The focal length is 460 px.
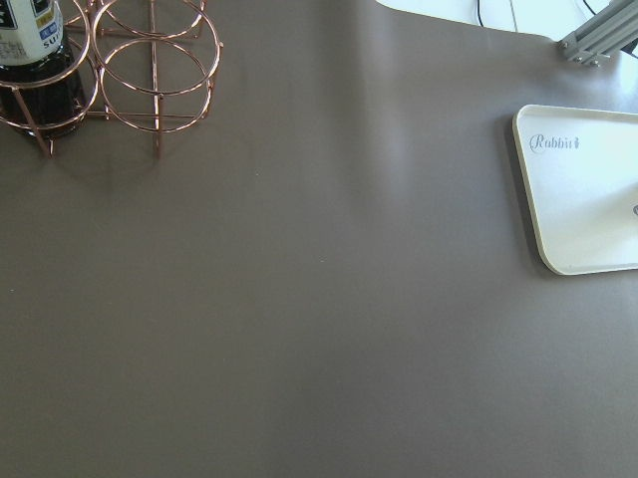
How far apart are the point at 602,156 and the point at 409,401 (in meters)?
0.442

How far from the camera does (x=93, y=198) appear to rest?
0.400 m

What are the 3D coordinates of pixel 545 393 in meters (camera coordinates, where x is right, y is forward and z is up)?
(0.251, 0.514, -0.169)

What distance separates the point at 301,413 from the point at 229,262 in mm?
152

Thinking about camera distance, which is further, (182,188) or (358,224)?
(358,224)

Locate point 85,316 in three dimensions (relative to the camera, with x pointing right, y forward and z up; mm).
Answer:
(-191, 377, -61)

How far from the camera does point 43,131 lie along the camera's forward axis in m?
0.375

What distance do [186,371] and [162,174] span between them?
0.178 meters

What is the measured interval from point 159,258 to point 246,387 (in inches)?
5.39

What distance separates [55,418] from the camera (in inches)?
13.94

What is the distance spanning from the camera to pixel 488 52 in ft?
1.988

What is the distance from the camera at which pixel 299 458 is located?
0.409 metres

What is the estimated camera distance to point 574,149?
61.6 centimetres

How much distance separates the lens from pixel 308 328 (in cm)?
43.9

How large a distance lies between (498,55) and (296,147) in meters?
0.328

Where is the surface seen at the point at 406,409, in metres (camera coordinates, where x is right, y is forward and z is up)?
(0.085, 0.453, -0.164)

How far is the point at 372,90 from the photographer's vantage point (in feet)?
1.732

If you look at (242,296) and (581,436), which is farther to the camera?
(581,436)

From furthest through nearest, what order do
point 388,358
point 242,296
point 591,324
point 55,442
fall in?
point 591,324, point 388,358, point 242,296, point 55,442

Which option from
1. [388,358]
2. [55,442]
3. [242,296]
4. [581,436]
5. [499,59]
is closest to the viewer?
[55,442]

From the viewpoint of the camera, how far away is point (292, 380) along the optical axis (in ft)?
1.385

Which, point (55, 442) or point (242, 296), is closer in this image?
point (55, 442)

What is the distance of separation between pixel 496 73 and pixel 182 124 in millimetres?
409
